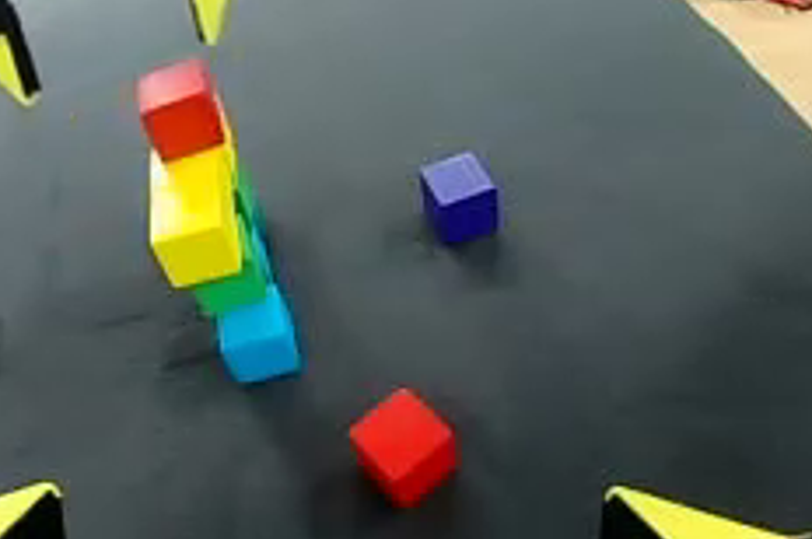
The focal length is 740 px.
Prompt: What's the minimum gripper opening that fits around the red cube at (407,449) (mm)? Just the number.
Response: 34

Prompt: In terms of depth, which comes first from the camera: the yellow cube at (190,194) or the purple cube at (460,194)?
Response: yellow cube

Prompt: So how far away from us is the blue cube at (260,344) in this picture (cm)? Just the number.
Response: 32.2

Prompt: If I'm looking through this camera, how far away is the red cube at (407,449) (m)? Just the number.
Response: 0.272

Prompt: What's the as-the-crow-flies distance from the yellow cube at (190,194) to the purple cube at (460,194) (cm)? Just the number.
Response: 13.3

